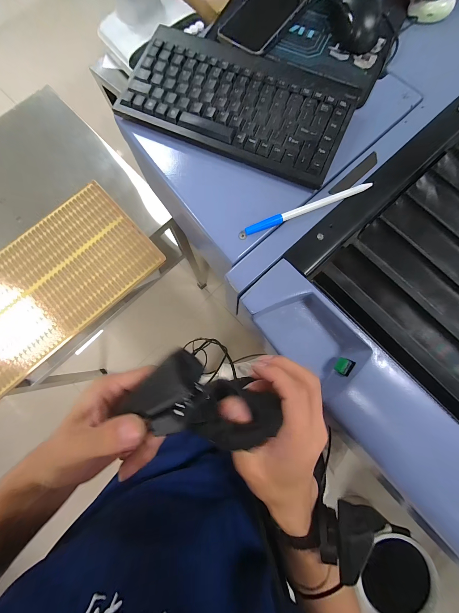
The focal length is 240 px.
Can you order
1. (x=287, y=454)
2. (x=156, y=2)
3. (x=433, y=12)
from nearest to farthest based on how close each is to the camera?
(x=287, y=454) → (x=433, y=12) → (x=156, y=2)

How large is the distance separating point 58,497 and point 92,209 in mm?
621

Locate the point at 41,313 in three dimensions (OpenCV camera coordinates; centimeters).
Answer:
(-44.8, 1.6, 56.2)

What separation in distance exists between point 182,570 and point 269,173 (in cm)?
42.2

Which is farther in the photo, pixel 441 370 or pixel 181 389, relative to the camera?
pixel 441 370

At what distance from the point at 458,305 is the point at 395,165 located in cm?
19.0

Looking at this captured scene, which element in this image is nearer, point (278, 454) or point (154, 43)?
point (278, 454)

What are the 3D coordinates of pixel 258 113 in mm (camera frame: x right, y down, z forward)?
(37, -246, 302)

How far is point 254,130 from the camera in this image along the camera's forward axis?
298mm

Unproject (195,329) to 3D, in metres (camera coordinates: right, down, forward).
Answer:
(-0.184, 0.126, 1.270)

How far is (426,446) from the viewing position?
290mm

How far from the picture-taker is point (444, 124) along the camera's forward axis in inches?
12.56

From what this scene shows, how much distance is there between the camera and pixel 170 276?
1220 mm

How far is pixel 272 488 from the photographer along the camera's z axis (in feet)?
0.663

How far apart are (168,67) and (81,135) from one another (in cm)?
56.3

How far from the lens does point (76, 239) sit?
602 millimetres

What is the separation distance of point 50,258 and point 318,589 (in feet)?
2.514

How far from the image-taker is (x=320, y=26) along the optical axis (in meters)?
0.350

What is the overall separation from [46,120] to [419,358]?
1.065 metres

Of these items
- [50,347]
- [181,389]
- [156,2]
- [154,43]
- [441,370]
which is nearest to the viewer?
[181,389]

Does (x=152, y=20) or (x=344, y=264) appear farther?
(x=152, y=20)

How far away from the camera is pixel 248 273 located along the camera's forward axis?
28.7cm

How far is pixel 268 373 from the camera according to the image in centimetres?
20.0
